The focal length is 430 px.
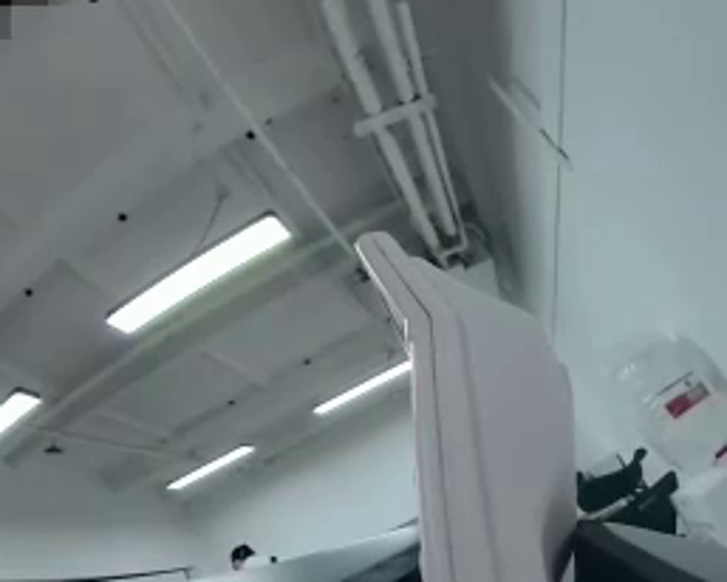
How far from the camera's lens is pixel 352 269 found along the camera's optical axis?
375.4 centimetres

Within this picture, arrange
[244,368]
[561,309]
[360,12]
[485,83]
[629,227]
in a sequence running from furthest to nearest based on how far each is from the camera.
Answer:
[244,368] → [561,309] → [485,83] → [360,12] → [629,227]

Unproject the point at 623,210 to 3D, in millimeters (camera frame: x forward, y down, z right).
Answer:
(1228, -286, 840)

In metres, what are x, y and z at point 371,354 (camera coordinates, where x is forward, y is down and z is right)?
(5.096, 0.735, 0.083)

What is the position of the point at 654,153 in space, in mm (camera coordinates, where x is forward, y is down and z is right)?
(921, -385, 736)

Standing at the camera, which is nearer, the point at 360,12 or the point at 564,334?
the point at 360,12

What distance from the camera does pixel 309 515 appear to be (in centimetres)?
516.8

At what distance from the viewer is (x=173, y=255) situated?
11.570 feet

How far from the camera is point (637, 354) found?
121.0cm

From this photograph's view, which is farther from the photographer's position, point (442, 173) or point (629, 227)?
point (442, 173)

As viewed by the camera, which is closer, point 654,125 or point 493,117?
point 654,125

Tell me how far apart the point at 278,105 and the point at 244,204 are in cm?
81.3

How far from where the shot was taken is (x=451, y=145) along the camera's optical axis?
10.460 ft

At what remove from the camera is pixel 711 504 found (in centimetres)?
85.0

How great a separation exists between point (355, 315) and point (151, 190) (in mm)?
2240

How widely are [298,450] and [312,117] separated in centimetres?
424.3

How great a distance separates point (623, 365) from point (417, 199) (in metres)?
1.611

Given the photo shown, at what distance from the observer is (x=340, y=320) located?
4.558 meters

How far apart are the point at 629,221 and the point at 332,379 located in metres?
4.405

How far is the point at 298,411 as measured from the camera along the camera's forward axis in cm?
552.3

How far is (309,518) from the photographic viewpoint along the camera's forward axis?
16.898 feet

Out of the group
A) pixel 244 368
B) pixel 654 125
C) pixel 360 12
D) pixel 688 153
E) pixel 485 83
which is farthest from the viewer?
pixel 244 368

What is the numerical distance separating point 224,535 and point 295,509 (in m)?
1.222
